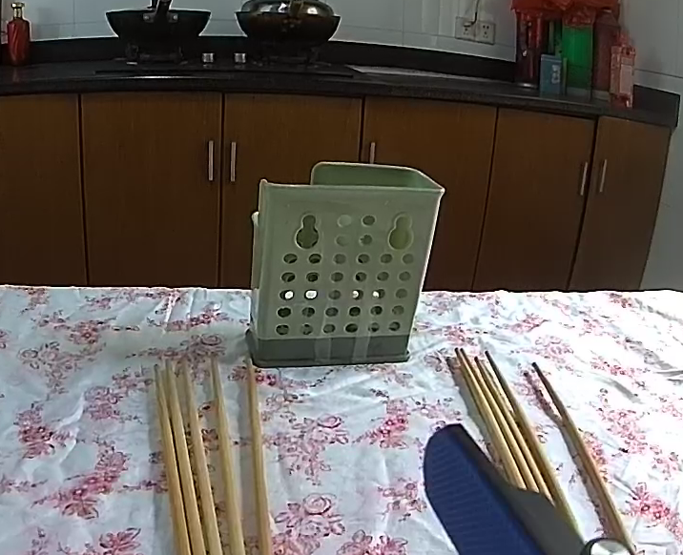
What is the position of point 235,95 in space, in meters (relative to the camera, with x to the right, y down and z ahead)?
(-0.261, -0.469, 1.446)

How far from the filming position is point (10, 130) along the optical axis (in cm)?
132.7

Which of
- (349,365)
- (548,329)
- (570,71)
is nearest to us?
(349,365)

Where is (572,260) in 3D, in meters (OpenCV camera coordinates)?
(0.796, -0.053, 1.889)

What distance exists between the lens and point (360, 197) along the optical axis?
39.9cm

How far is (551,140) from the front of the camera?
1.705m

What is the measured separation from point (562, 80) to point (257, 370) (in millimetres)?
1914

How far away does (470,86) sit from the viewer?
5.523 ft

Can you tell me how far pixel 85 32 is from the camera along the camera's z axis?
1.762m

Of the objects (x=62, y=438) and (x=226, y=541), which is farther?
(x=62, y=438)

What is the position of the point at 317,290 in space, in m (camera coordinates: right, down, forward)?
(-0.017, 0.009, 0.424)

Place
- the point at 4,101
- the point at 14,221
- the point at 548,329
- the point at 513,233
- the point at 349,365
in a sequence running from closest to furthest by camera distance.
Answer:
1. the point at 349,365
2. the point at 548,329
3. the point at 4,101
4. the point at 14,221
5. the point at 513,233

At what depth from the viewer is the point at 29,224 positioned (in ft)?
4.715

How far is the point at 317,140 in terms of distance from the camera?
154.5 centimetres

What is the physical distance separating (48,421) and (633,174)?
196.8cm

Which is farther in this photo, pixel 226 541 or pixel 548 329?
pixel 548 329

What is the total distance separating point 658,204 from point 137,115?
1.766 meters

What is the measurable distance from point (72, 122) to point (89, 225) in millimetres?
291

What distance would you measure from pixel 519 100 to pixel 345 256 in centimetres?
142.3

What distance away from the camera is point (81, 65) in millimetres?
1583

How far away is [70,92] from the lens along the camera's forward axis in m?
1.333

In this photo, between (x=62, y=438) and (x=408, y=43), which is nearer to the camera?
(x=62, y=438)

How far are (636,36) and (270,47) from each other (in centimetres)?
142.1
